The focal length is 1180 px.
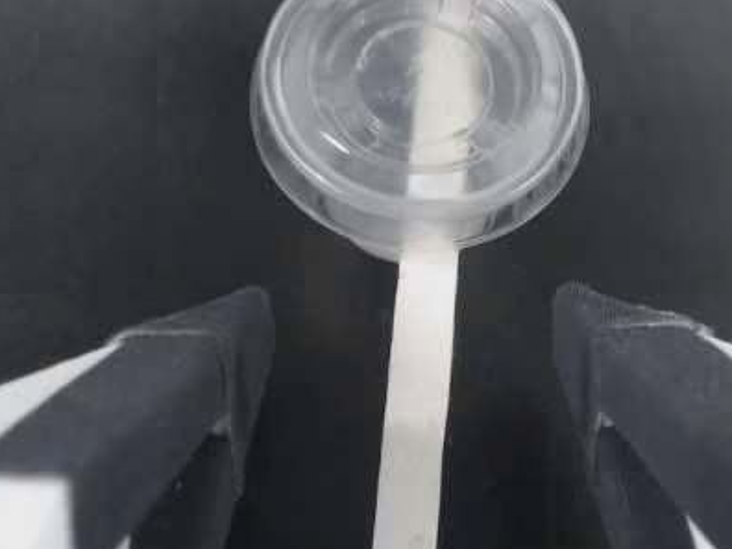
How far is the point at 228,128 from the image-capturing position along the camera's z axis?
0.619ft

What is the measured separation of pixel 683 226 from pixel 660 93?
25 mm

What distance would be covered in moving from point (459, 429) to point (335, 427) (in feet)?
0.059

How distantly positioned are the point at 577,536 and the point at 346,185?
0.060m

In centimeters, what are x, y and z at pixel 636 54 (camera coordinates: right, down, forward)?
(4.6, -3.7, 19.7)

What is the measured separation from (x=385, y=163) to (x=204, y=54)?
0.132 ft

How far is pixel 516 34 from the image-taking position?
181mm

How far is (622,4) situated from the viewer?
201mm

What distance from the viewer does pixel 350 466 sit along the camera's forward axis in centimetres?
16.8

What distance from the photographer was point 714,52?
7.81 inches

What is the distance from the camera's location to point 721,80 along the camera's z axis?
0.644 feet

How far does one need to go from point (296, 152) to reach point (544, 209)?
0.041m

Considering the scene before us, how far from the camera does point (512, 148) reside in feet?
0.574

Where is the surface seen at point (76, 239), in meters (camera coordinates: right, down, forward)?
(-0.043, -0.005, 0.180)

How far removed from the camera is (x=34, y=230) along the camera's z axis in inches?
7.11

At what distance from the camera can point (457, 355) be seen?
0.175 m

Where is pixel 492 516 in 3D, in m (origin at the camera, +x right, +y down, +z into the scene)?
(0.018, 0.034, 0.167)
